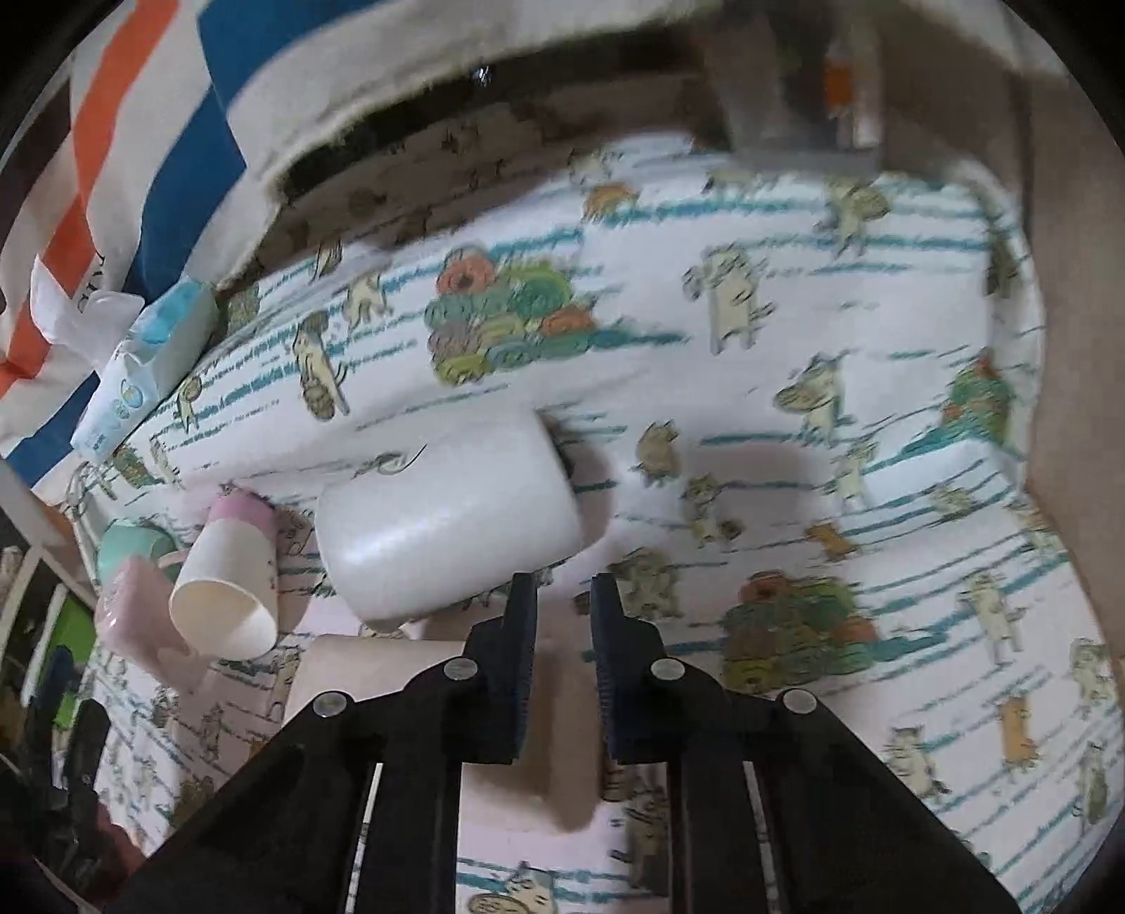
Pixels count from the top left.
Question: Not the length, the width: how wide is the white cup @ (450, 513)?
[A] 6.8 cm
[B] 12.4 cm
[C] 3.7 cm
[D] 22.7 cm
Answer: [A] 6.8 cm

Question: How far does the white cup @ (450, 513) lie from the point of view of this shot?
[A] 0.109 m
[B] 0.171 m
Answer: [B] 0.171 m

